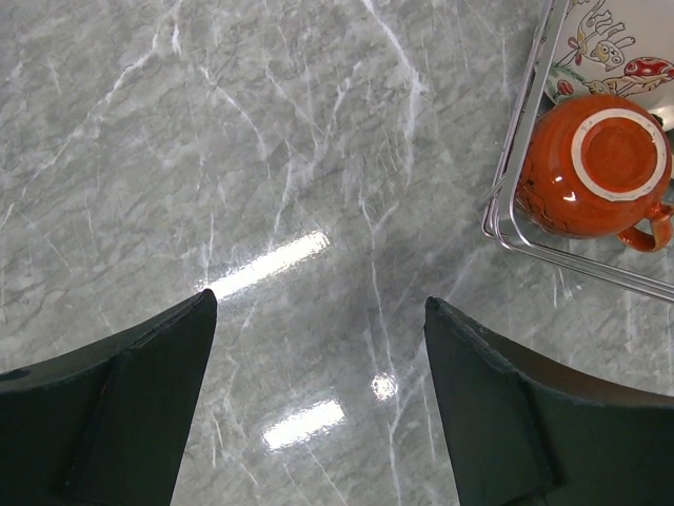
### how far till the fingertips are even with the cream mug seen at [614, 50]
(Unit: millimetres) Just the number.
136

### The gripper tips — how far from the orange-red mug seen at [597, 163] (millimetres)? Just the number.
171

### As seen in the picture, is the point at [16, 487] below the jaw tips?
yes

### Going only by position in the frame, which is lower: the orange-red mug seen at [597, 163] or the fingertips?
the fingertips

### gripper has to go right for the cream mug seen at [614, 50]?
yes

